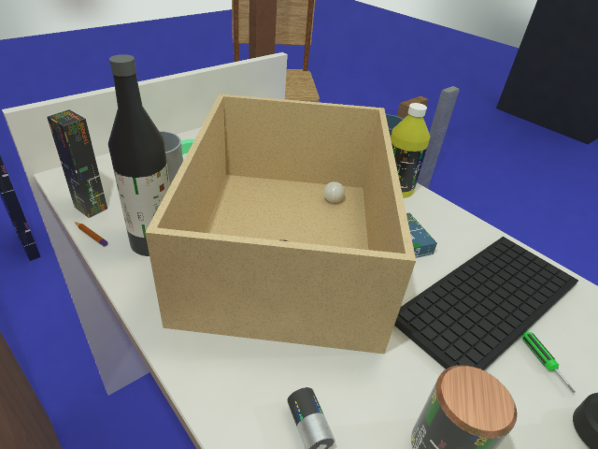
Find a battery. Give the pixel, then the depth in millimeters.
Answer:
(310, 419), 472 millimeters

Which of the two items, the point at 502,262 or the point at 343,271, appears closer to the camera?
the point at 343,271

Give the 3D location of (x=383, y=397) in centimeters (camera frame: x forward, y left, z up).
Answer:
(53.7, -10.2, -20.9)

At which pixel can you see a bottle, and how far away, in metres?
(410, 147), 0.805 metres

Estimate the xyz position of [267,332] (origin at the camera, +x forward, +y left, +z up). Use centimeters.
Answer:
(57.5, 4.2, -14.2)

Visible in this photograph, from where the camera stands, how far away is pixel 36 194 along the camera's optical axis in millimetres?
868

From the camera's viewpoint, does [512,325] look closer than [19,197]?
Yes

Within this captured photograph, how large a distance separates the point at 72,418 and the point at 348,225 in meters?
1.08

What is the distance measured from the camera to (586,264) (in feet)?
6.68

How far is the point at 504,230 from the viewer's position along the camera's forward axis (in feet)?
7.17

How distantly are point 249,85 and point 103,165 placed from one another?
0.41m

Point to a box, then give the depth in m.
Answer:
(78,162), 0.688 m

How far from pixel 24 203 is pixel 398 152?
77.18 inches

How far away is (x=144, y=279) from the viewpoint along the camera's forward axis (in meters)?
0.65

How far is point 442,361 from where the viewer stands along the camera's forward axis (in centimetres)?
57.3

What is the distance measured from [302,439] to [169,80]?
767 millimetres

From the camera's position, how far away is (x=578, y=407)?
0.53 metres

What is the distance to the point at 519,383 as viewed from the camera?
1.866ft

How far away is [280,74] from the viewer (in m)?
1.13

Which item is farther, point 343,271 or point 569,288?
point 569,288

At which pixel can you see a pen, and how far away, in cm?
(92, 234), 70.6 cm
